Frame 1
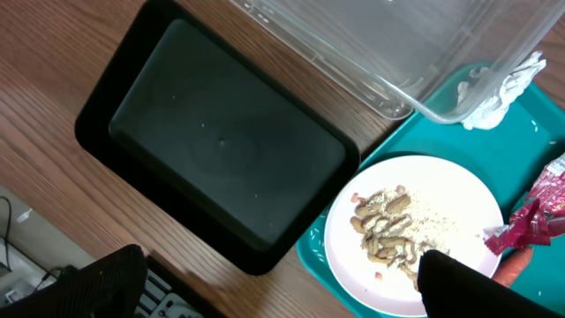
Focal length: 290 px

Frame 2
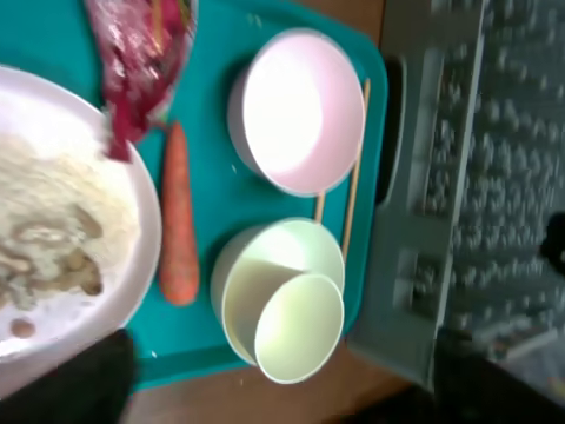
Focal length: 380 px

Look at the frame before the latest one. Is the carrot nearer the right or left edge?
Right.
